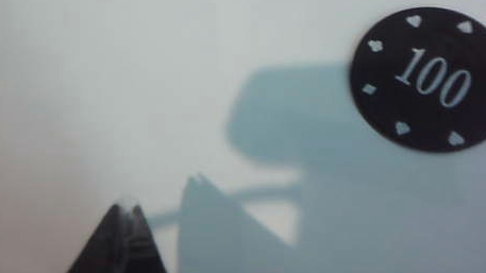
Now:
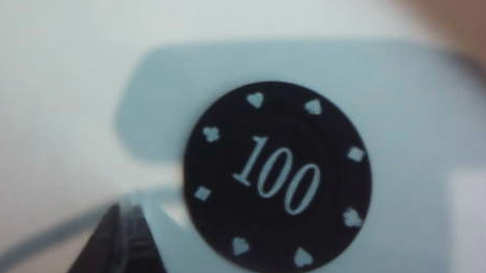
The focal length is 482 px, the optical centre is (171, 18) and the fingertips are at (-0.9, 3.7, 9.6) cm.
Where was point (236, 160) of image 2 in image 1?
[398, 66]
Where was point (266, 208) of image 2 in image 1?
[424, 102]
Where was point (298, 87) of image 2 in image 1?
[451, 11]
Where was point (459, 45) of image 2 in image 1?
out of view
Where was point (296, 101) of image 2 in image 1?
[449, 22]
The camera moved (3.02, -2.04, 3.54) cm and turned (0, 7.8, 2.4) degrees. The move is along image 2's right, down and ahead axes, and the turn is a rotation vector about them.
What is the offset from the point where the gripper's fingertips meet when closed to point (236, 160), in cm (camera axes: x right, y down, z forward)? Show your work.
In image 1: (398, 66)
Lens distortion: small
With the camera's turn undone = (398, 66) rotated by (0, -7.8, -2.4) degrees = (324, 56)
Disparity in y = 56 - 160 = -104 px
Pixels from centre = 56 - 18 = 38 px
Depth = (focal length * move down - pixels from centre * move ahead) / disparity = (482 * (-2.04) - 38 * 3.54) / (-104) = (-983.28 - 134.52) / (-104) = -1117.8 / (-104) = 10.7 cm
Right of the camera = (x - centre x) * depth / focal length = (236 - 171) * 10.7 / 482 = 1.4 cm
Down from the camera = (y - centre y) * depth / focal length = (160 - 18) * 10.7 / 482 = 3.2 cm
Offset = (right, down, depth) - fingertips = (1.4, 3.2, 10.7) - (-0.9, 3.7, 9.6) = (2.3, -0.5, 1.1) cm
Would closing now pinch that exact spot? maybe
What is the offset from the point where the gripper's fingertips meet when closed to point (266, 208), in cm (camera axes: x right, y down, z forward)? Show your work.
In image 1: (424, 102)
Lens distortion: small
With the camera's turn undone = (424, 102) rotated by (0, -7.8, -2.4) degrees = (348, 88)
Disparity in y = 88 - 208 = -120 px
Pixels from centre = 88 - 18 = 70 px
Depth = (focal length * move down - pixels from centre * move ahead) / disparity = (482 * (-2.04) - 70 * 3.54) / (-120) = (-983.28 - 247.8) / (-120) = -1231.08 / (-120) = 10.3 cm
Right of the camera = (x - centre x) * depth / focal length = (266 - 171) * 10.3 / 482 = 2.0 cm
Down from the camera = (y - centre y) * depth / focal length = (208 - 18) * 10.3 / 482 = 4.1 cm
Offset = (right, down, depth) - fingertips = (2.0, 4.1, 10.3) - (-0.9, 3.7, 9.6) = (2.9, 0.4, 0.7) cm
Would closing now pinch that exact spot? maybe
